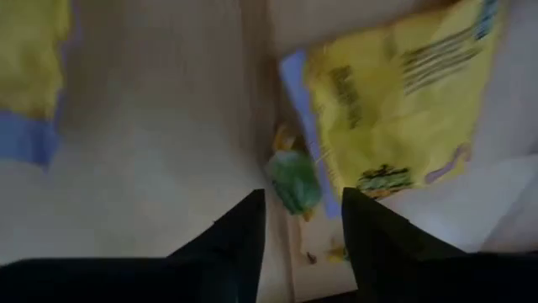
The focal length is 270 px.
Q: The small green wrapped sweet located at (295,182): which way does the yellow packet located at (395,100) have to move to get there, right or left?
A: left
Q: If the gripper has to get away from the yellow packet located at (395,100), which way should it move vertically in the image, down or up?
A: down
Q: Compared with the small green wrapped sweet located at (295,182), is the yellow packet located at (395,100) down or up in the picture?
A: up
